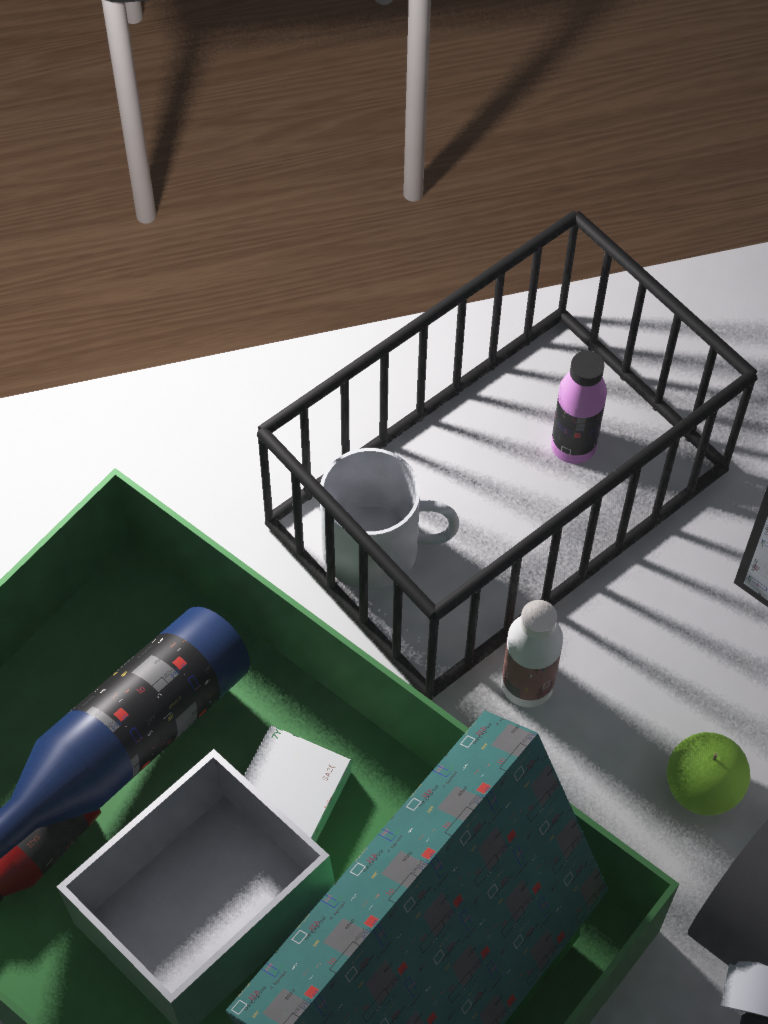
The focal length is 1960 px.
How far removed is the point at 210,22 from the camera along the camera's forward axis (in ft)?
9.698

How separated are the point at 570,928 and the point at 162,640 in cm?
41.8

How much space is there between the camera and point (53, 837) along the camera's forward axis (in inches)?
63.94

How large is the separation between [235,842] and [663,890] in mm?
355

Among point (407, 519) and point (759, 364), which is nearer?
point (407, 519)

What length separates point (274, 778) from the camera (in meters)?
1.670

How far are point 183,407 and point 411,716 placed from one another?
0.423 m

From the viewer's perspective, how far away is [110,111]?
2.868 m

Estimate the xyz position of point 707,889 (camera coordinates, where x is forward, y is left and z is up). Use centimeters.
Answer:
(165.6, -27.3, -31.9)

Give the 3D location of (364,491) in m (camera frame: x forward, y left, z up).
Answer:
(1.809, 0.018, 0.019)

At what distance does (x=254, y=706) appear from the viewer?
1.733 meters

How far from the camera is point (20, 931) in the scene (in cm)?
163.0

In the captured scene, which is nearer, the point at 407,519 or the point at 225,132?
the point at 407,519

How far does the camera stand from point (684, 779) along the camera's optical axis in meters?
1.648

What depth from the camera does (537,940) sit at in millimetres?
1516

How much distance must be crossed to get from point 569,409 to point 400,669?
0.284 m

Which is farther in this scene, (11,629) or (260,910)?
(11,629)
